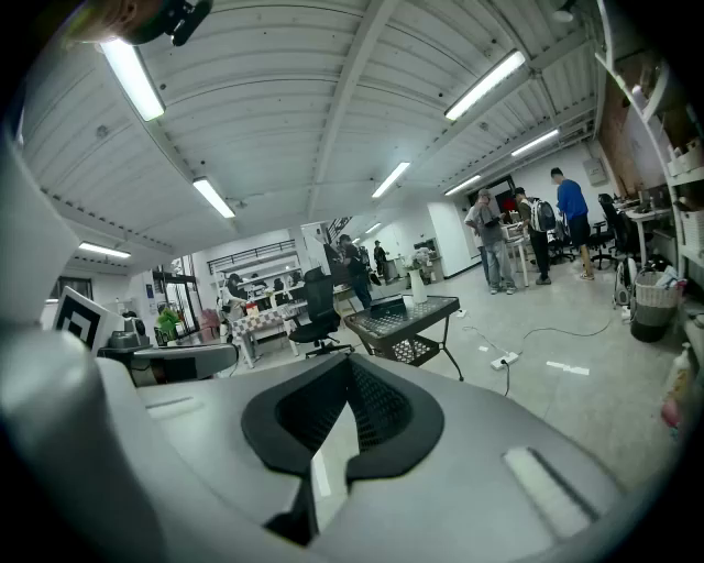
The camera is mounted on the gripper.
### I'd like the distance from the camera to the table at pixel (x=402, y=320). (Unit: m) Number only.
0.9

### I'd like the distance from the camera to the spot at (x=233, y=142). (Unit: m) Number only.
1.4

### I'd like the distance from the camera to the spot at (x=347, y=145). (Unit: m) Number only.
2.2

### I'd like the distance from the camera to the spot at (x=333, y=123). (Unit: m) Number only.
1.5

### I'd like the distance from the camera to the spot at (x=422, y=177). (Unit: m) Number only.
3.8

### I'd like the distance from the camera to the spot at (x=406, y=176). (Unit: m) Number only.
3.3

